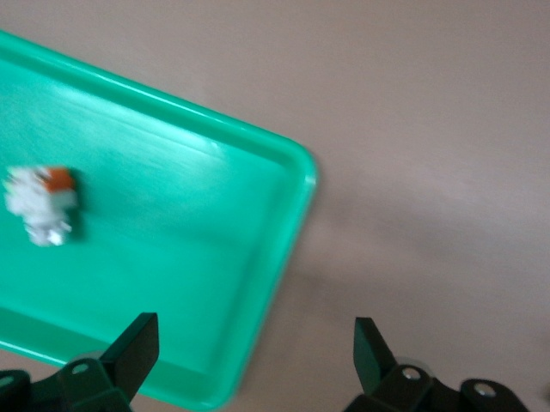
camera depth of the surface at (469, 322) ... 31.1 centimetres
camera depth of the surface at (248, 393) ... 31.9 centimetres
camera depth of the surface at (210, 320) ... 30.6 centimetres
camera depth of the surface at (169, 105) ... 25.1 centimetres
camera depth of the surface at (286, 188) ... 27.8 centimetres
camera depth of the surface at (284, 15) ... 26.3 centimetres
